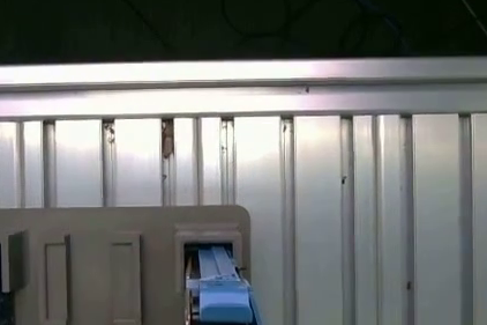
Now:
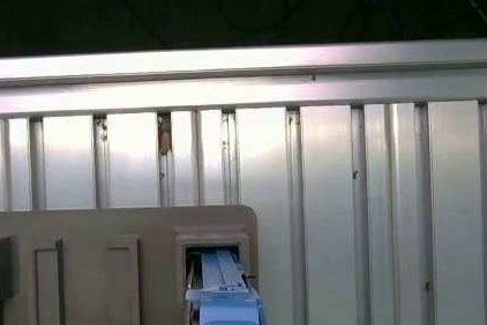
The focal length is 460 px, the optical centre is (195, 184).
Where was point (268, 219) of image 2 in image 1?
[261, 219]
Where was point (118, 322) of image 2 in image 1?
[121, 311]
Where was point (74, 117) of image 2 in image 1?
[84, 121]
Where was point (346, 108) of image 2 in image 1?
[337, 118]
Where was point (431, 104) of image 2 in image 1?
[415, 116]
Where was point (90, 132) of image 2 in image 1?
[99, 135]
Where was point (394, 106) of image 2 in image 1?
[381, 118]
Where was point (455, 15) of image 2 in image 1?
[454, 24]
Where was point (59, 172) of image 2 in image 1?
[69, 172]
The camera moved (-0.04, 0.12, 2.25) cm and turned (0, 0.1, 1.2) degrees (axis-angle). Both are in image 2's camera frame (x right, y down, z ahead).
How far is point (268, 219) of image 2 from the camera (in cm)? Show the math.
Same point in image 1: (261, 219)
Lens distortion: small
Without the rotation = (261, 219) rotated by (0, -0.1, -1.2) degrees = (261, 218)
Shift in x = 261 - 268 = -7 px, too small to triangulate
Depth: about 28.5 cm
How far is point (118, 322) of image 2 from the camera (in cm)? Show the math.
Same point in image 1: (121, 311)
Lens distortion: small
Without the rotation = (121, 311) rotated by (0, -0.1, -1.2) degrees = (123, 313)
Shift in y = 313 - 322 = -9 px, too small to triangulate
Depth: about 26.9 cm
